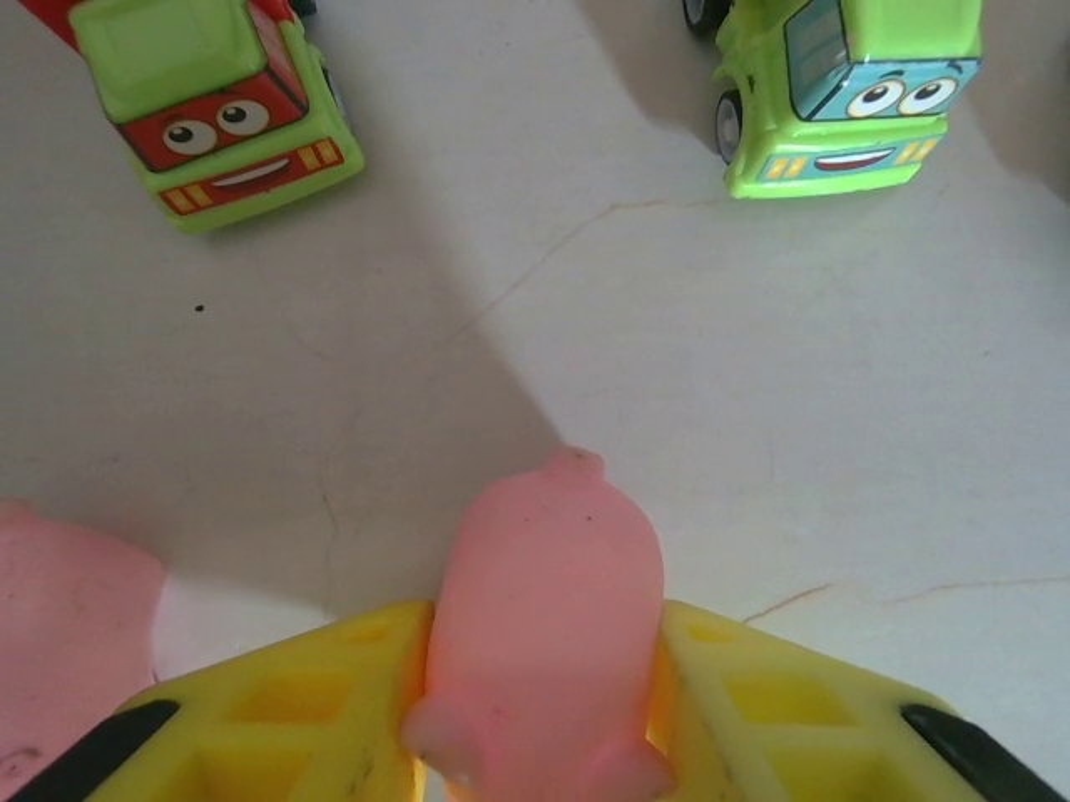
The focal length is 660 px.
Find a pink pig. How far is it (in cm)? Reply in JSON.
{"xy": [529, 714], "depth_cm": 7.3}
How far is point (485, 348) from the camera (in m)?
0.101
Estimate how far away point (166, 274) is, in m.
0.103
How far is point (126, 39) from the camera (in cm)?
7.4
